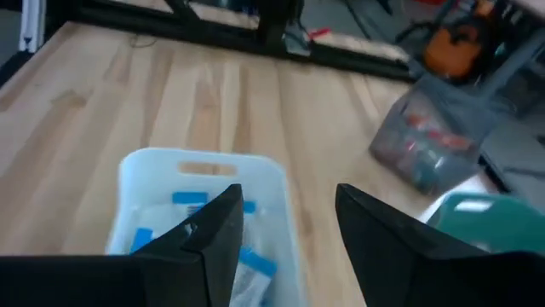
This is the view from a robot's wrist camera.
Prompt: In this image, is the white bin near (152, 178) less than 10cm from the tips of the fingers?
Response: no

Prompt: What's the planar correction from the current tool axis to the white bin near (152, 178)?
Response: 12.0cm to the left and 5.7cm down

